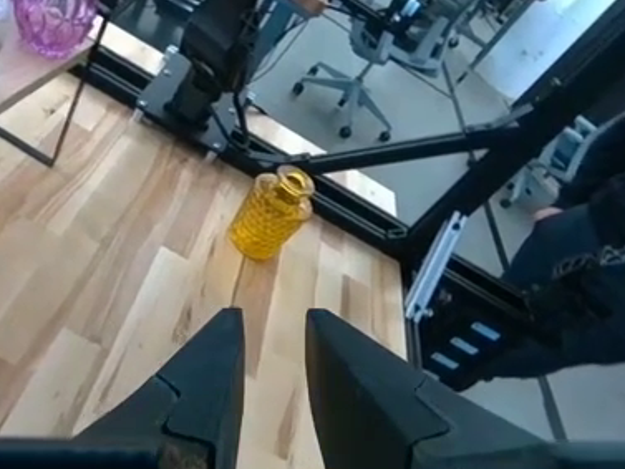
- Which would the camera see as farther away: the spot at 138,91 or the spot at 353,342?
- The spot at 138,91
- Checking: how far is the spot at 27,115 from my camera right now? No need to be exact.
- 55 centimetres
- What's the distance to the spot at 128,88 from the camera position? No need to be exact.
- 68 centimetres
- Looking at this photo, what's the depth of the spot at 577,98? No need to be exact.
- 64 centimetres
